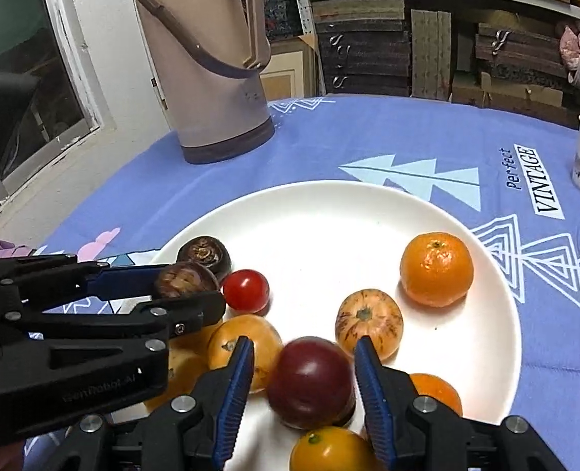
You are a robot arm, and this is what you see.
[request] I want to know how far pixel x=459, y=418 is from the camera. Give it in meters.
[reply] 0.063 meters
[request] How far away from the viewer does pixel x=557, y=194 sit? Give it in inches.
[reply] 10.0 inches
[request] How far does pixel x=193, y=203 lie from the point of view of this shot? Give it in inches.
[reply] 14.4 inches
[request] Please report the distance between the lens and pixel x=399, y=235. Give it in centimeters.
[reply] 23.1 centimeters
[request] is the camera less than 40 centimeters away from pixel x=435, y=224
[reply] yes
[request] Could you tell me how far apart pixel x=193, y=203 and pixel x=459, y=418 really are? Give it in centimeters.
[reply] 35.5 centimeters
